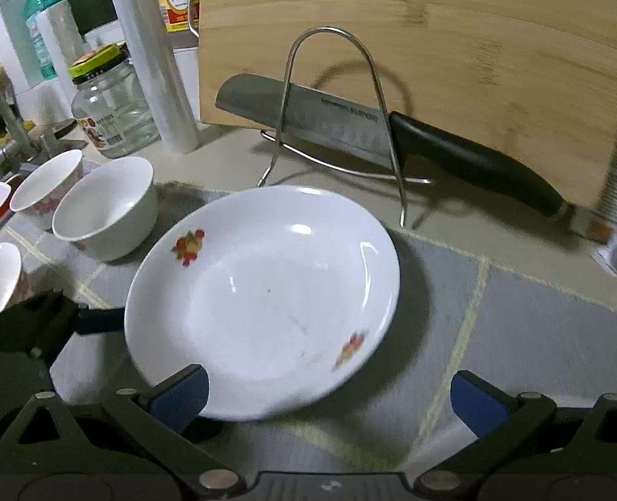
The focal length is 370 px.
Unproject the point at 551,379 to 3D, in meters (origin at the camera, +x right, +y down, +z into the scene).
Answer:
(0.148, 0.076, 0.185)

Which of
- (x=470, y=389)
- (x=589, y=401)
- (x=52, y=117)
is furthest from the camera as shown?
(x=52, y=117)

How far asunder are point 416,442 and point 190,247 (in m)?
0.21

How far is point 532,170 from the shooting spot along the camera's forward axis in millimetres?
212

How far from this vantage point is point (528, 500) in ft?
0.14

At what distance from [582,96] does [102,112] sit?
0.51 m

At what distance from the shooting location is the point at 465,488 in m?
0.05

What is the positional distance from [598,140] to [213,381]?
29.8 cm

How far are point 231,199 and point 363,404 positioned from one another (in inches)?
7.31

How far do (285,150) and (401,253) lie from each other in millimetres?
194

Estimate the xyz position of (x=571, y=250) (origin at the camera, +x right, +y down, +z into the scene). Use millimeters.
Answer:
(212, -4, 249)

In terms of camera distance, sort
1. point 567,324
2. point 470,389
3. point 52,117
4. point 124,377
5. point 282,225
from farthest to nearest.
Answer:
point 52,117 → point 282,225 → point 124,377 → point 567,324 → point 470,389

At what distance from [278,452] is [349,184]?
239 mm

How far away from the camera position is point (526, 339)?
0.21 metres

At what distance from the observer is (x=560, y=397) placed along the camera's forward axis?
0.576 feet

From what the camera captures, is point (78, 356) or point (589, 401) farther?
point (78, 356)

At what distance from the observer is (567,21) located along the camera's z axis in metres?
0.17

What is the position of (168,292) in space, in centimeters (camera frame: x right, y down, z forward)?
(-10.5, 2.9, 26.5)

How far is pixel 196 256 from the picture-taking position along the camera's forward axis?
288 millimetres

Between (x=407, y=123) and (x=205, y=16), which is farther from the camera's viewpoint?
(x=205, y=16)

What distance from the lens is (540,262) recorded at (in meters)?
0.25

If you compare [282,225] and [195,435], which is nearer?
[195,435]

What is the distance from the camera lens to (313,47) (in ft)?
0.88
